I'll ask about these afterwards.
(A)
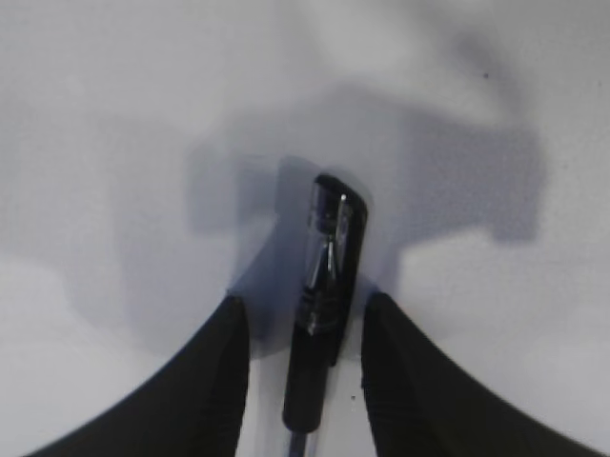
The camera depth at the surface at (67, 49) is 9 cm.
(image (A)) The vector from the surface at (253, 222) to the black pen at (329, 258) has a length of 2 cm.
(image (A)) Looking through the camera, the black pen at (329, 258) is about 11 cm away.
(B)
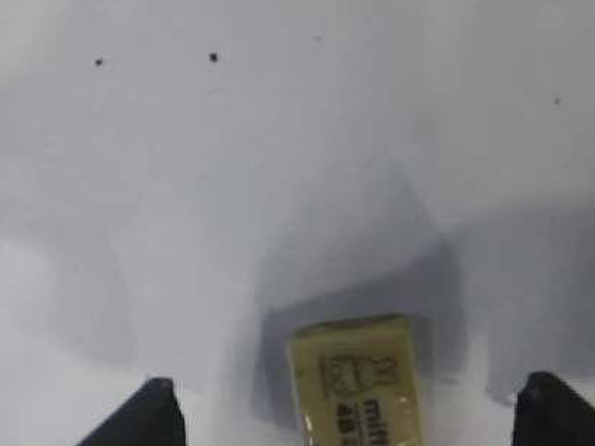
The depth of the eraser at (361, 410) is 12 cm.
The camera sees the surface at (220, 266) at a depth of 13 cm.
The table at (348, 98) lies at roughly 13 cm from the camera.
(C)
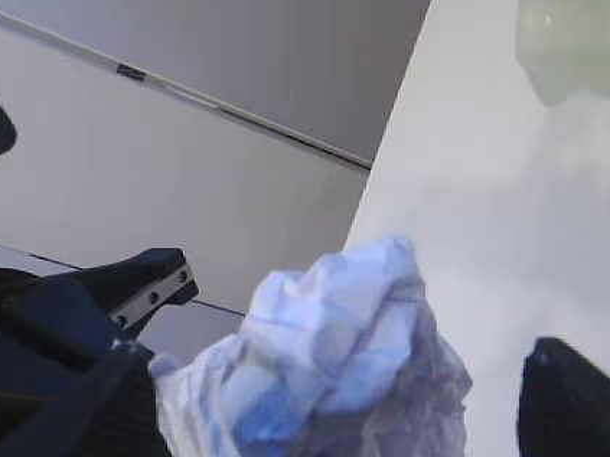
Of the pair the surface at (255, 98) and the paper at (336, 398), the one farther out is the surface at (255, 98).
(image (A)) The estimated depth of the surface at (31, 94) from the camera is 10 cm.
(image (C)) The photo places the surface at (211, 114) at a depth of 140 cm.
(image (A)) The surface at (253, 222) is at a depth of 11 cm.
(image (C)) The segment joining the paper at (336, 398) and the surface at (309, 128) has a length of 137 cm.
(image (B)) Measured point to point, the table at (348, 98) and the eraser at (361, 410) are 5 cm apart.
